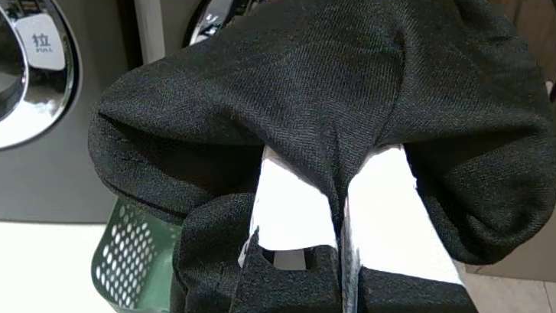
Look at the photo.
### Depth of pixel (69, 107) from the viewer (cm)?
I'd say 81.9 cm.

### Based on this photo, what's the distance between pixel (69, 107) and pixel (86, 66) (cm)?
That's roughly 10.0 cm.

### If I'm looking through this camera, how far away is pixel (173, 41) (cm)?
Somewhere near 67.3 cm.

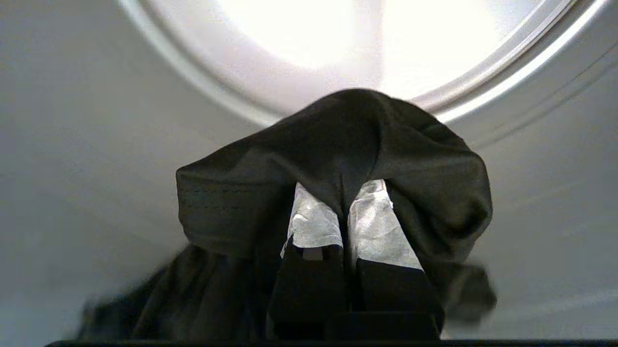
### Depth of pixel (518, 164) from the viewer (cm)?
I'd say 35.8 cm.

